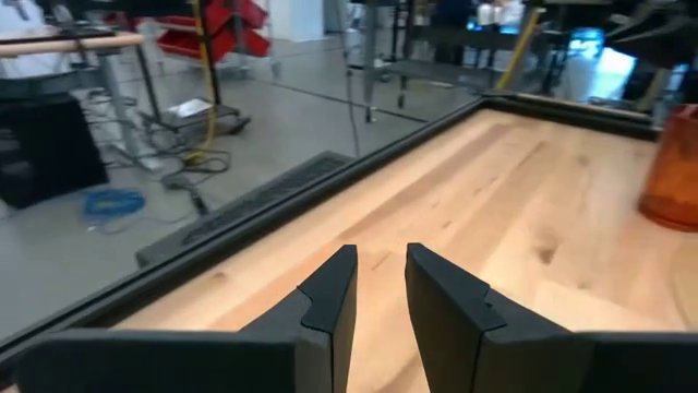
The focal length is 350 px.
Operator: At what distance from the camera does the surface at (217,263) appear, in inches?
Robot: Maybe 12.4 inches.
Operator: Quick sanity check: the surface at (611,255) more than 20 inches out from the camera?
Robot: no
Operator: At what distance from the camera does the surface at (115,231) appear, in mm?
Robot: It's 1679 millimeters away.
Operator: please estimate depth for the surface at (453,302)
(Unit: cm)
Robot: 6.8 centimeters, roughly.
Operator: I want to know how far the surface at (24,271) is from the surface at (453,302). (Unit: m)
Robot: Somewhere around 1.964 meters.
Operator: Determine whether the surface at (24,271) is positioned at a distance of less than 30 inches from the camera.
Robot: no
